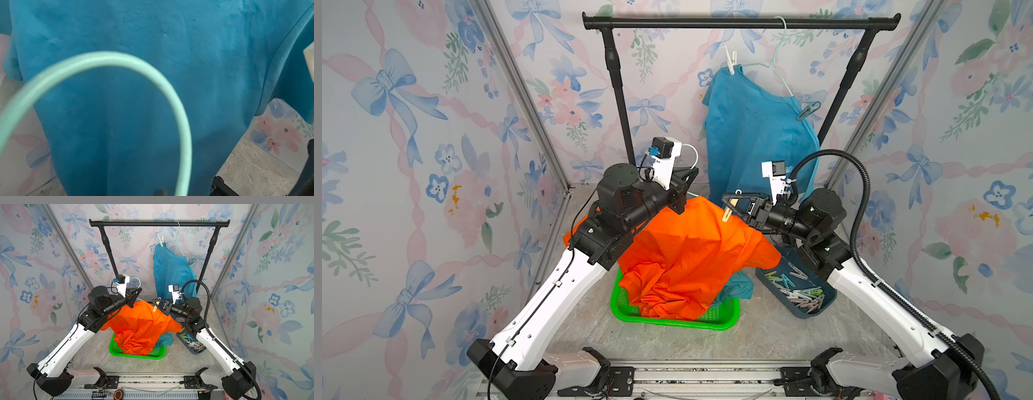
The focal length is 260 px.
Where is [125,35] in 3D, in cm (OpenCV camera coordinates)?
(-4.2, -8.1, 35.4)

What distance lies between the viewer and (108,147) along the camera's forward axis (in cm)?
48.0

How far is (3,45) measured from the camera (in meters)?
0.485

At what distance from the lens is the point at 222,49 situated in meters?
0.316

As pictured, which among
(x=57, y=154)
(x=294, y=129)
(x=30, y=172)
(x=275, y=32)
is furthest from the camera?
(x=294, y=129)

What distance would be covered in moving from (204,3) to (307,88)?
0.533 feet

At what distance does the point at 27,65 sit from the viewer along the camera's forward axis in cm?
39.5

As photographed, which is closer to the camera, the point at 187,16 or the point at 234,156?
the point at 187,16

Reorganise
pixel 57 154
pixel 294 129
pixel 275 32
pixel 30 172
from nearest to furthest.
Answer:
pixel 275 32
pixel 57 154
pixel 30 172
pixel 294 129

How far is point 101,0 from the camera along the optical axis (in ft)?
1.129

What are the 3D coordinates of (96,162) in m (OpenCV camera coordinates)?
(-0.109, 0.104, 0.510)

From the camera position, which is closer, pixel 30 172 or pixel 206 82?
pixel 206 82

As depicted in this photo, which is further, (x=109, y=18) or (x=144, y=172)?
(x=144, y=172)

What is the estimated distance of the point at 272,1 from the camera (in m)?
0.283

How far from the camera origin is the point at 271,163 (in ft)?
2.522

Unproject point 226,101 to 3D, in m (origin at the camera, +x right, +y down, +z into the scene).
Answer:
(0.090, 0.002, 0.341)

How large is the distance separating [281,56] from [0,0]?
16.68 inches

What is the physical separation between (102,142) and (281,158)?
613mm

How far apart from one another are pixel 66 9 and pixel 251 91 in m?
0.279

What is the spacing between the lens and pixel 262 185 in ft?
2.337

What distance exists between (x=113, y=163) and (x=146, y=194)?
3.56 inches

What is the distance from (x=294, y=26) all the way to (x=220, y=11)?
0.086 m

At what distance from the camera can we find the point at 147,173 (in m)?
0.399
